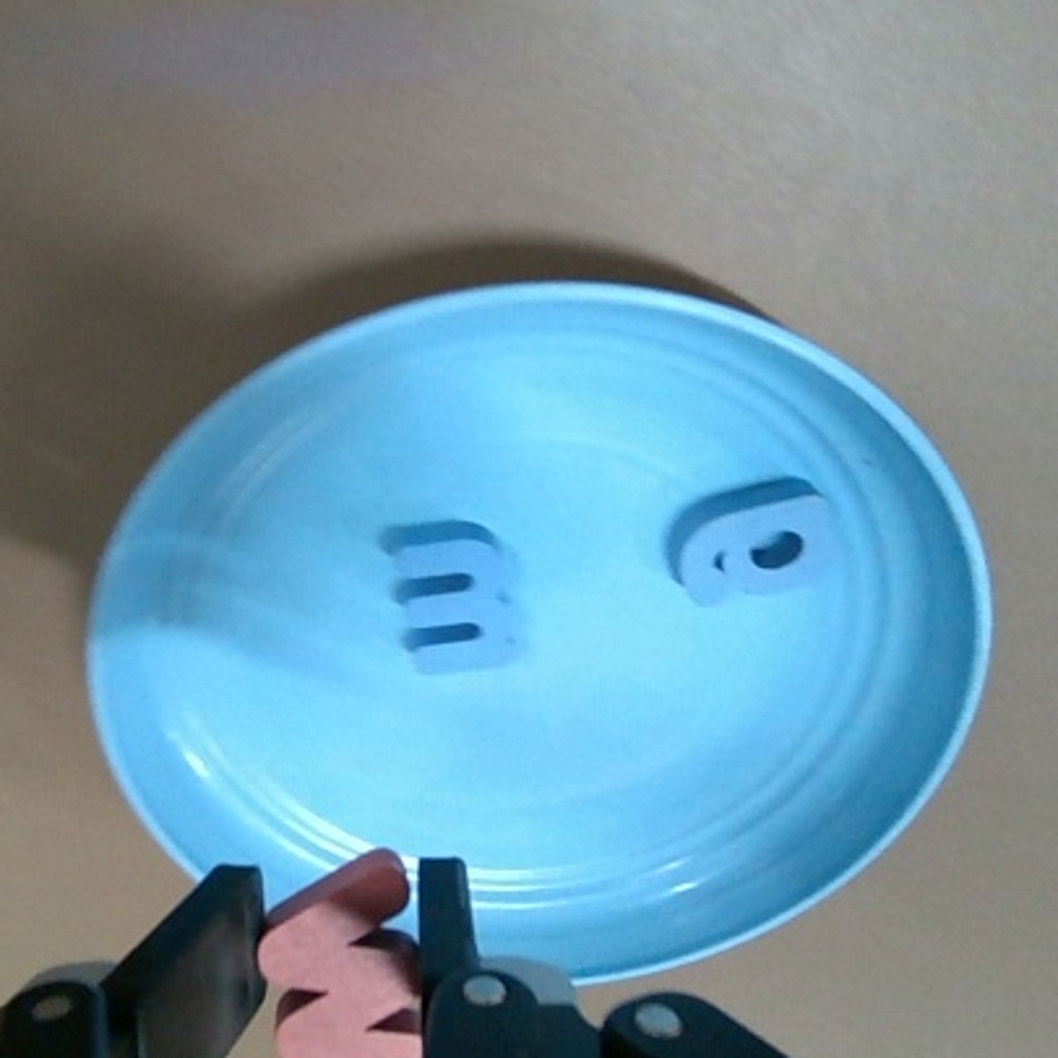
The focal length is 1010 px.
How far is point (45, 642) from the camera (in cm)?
24.7
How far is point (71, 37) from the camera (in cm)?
17.7
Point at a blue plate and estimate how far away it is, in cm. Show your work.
Location: (574, 587)
Opposite edges: (130, 504), (969, 727)
Span in pixels = √((969 - 130)² + (727 - 504)²) = 868 px
Physical span ≈ 18.8 cm
Distance = focal length × physical span / span in pixels = 1010 × 18.8 / 868 = 21.9 cm
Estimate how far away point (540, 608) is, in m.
0.233
